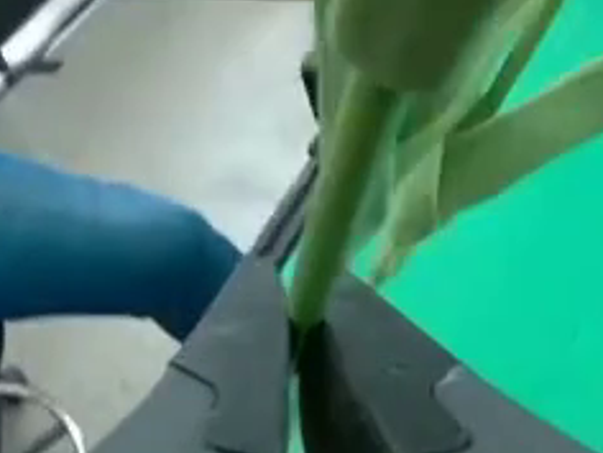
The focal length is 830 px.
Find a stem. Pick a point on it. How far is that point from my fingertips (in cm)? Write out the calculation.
Where the fingertips would meet: pixel (293, 306), depth ≈ 10.9 cm
Stem: pixel (361, 126), depth ≈ 8.3 cm
Ahead = object depth − fingertip depth = 8.3 − 10.9 = -2.6 cm
Right of the fingertips ≈ 0.4 cm
Down from the fingertips ≈ -2.2 cm
Total distance = √(ahead² + right² + down²) = √((-2.6)² + 0.4² + (-2.2)²) = 3.4 cm
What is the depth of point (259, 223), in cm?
165.1
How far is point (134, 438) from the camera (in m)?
0.062
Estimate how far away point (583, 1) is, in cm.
53.2
